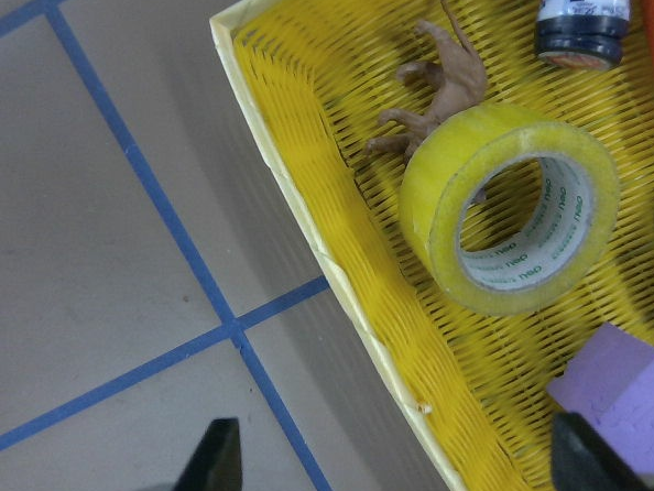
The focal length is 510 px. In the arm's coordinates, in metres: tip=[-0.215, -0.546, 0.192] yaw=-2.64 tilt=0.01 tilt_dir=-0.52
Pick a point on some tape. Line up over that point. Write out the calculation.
Tape: at (514, 276)
Spot straight below the gripper: (378, 321)
Gap right in the picture ≈ 0.081 m
Gap up in the picture ≈ 0.021 m
Picture right, in the arm's axes = (cos(yaw), sin(yaw)) = (cos(-2.64), sin(-2.64)) = (-0.877, -0.481)
Picture up, in the arm's axes = (-sin(yaw), cos(yaw)) = (0.481, -0.877)
Move = gap right * picture right + gap up * picture up = 0.081 * (-0.877, -0.481) + 0.021 * (0.481, -0.877) = (-0.061, -0.057) m
Goal = tip + move = (-0.215, -0.546) + (-0.061, -0.057) = (-0.276, -0.603) m
Distance to move = sqrt((-0.061)^2 + (-0.057)^2) = 0.083 m
Lined up before moving (within 0.02 m)? 0.083 >= 0.02, so no
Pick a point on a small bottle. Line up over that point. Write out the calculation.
Small bottle: at (584, 14)
Spot straight below the gripper: (378, 321)
Gap right in the picture ≈ 0.113 m
Gap up in the picture ≈ 0.164 m
Picture right, in the arm's axes = (cos(yaw), sin(yaw)) = (cos(-2.64), sin(-2.64)) = (-0.877, -0.481)
Picture up, in the arm's axes = (-sin(yaw), cos(yaw)) = (0.481, -0.877)
Move = gap right * picture right + gap up * picture up = 0.113 * (-0.877, -0.481) + 0.164 * (0.481, -0.877) = (-0.020, -0.198) m
Goal = tip + move = (-0.215, -0.546) + (-0.020, -0.198) = (-0.235, -0.744) m
Distance to move = sqrt((-0.020)^2 + (-0.198)^2) = 0.199 m
Lined up before moving (within 0.02 m)? 0.199 >= 0.02, so no
